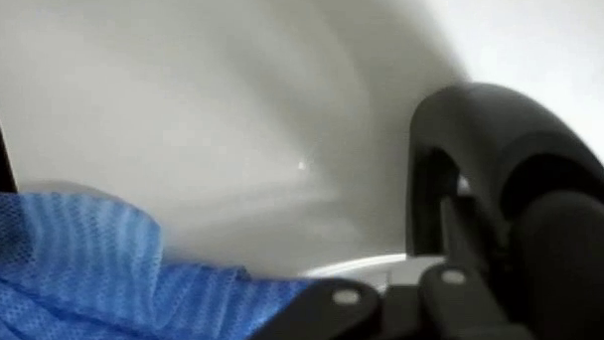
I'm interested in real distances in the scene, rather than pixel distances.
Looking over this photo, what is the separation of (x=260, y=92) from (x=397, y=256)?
0.08 m

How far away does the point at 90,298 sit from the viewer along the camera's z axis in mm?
251

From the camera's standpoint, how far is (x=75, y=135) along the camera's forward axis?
0.24m

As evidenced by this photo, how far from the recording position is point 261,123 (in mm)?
238

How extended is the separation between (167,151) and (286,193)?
0.134 ft

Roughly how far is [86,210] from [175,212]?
2.7cm

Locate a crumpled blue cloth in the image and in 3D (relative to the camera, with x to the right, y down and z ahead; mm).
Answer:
(73, 303), at (-73, 43, 252)

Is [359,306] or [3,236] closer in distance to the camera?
[359,306]

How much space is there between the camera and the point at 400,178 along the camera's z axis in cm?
24.6

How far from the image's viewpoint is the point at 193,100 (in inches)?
9.25

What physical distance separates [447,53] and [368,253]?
0.08 meters

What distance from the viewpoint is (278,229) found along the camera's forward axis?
256mm

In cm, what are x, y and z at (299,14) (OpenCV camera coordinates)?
(0.0, -4.7, 22.1)

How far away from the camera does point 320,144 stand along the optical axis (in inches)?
9.47

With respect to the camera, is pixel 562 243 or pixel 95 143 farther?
pixel 95 143

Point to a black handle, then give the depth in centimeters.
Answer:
(501, 114), 17.4 centimeters

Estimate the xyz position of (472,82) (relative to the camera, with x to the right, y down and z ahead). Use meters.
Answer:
(0.055, -0.028, 0.229)

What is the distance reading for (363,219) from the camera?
0.25 meters

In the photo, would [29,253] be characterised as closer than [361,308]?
No
